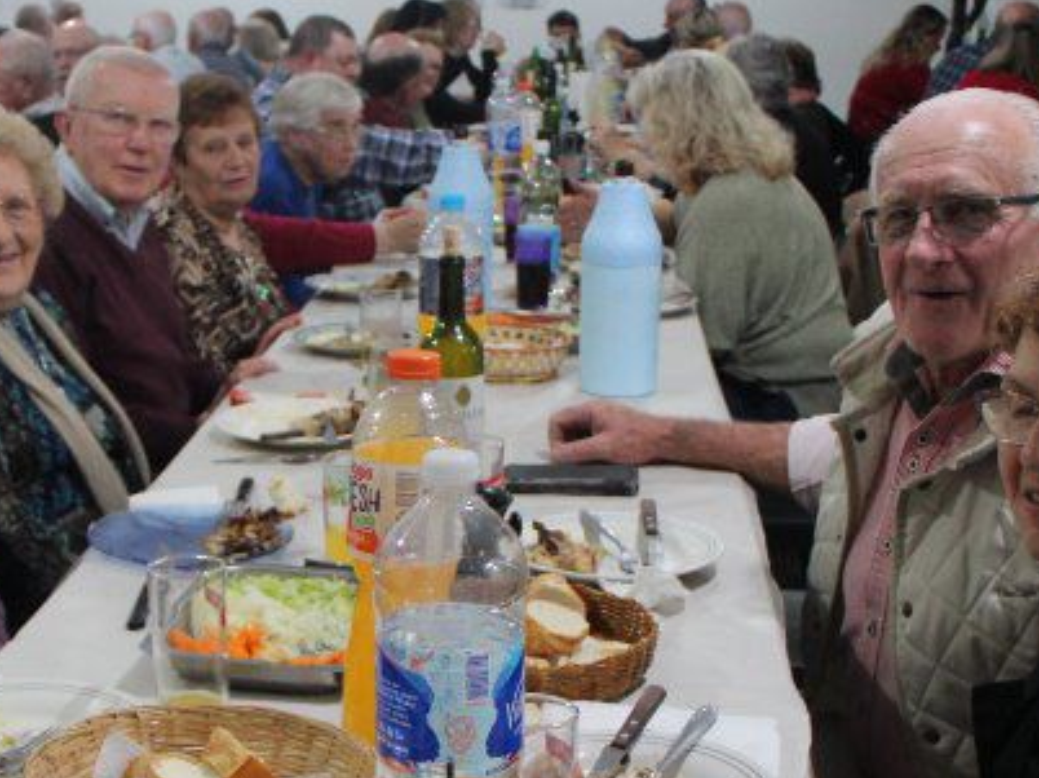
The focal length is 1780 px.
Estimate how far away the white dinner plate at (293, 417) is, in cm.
280.3
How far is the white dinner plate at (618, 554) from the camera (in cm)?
206.4
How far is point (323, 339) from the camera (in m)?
3.539
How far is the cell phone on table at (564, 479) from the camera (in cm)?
232.8
